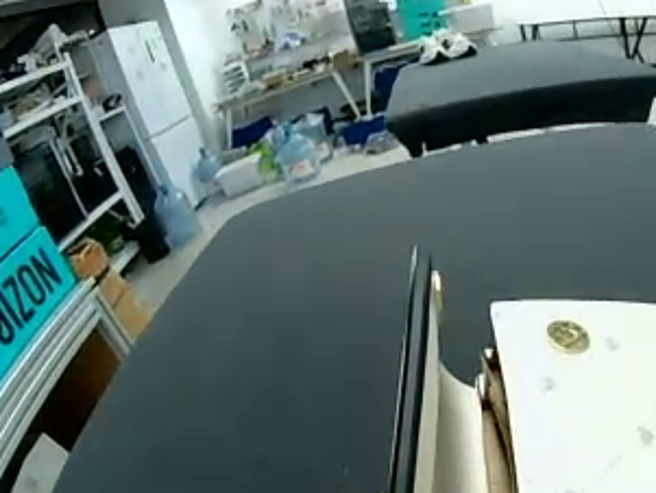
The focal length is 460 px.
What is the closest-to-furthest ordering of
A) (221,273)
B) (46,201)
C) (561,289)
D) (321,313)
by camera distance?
(561,289)
(321,313)
(221,273)
(46,201)

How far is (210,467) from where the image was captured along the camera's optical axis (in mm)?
289

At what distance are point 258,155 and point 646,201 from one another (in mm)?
3901

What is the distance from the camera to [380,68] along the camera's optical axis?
4194 mm

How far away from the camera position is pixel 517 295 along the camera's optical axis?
329 mm

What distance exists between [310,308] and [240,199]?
371.9cm

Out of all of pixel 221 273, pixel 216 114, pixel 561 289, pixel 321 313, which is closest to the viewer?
pixel 561 289

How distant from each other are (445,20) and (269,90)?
5.947 feet

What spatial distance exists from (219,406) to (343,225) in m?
0.292

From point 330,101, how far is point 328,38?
2.293 feet

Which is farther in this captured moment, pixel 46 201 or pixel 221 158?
pixel 221 158

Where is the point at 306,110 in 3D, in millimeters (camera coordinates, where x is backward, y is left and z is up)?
(-4540, 252, 1380)

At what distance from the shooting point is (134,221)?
139.83 inches

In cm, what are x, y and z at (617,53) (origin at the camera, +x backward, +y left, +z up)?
(-380.5, -280.6, 217.4)

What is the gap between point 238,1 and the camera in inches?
172.51

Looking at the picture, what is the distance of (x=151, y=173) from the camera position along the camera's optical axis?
371.4 centimetres

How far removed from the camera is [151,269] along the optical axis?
3.499 metres

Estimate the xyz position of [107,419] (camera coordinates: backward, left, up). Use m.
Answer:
(-0.394, 0.223, -0.155)

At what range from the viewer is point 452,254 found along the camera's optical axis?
418mm

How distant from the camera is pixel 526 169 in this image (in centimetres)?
54.2

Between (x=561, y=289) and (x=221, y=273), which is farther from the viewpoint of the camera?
(x=221, y=273)

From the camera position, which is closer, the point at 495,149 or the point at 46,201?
the point at 495,149

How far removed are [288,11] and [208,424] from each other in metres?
4.811
